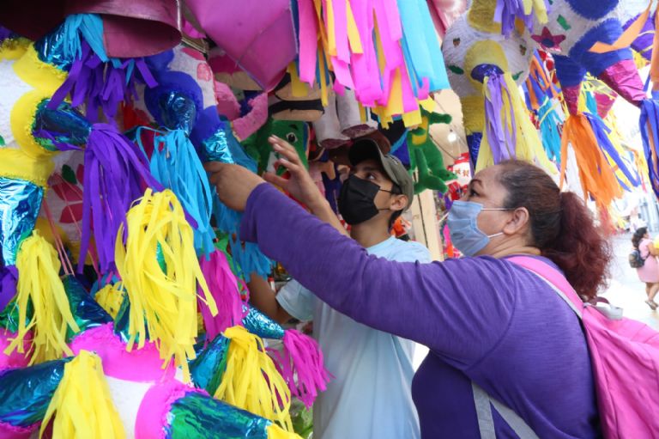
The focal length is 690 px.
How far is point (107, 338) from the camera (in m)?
1.187
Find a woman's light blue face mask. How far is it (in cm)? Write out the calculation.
Position in the image: (468, 227)
Edges: (465, 201), (472, 255)
Span in pixels = sqrt((472 - 465)**2 + (255 - 201)**2) = 54 px
Real span ~ 12.9 cm
Distance = focal length * real span / span in pixels = 690 * 12.9 / 54 = 164.8 cm
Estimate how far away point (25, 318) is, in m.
1.142
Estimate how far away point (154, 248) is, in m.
1.119
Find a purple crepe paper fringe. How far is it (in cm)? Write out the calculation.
Position in the image: (111, 189)
Edges: (102, 271), (116, 129)
Span in pixels = sqrt((116 - 102)**2 + (271 - 129)**2) = 143 px
Real span ~ 24.1 cm
Distance = focal length * real span / span in pixels = 690 * 24.1 / 143 = 116.3 cm
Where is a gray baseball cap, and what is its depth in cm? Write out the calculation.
Position in the image: (386, 163)
Edges: (354, 142), (414, 190)
Span in pixels = sqrt((414 - 354)**2 + (190 - 142)**2) = 77 px
Real span ~ 21.7 cm
Distance = focal length * real span / span in pixels = 690 * 21.7 / 77 = 194.5 cm
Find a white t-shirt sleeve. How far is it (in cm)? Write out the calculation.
Position in the image: (297, 301)
Edges: (283, 286), (312, 318)
Span in pixels = sqrt((312 - 283)**2 + (318 - 286)**2) = 43 px
Real span ~ 12.0 cm
Distance = focal length * real span / span in pixels = 690 * 12.0 / 43 = 192.6 cm
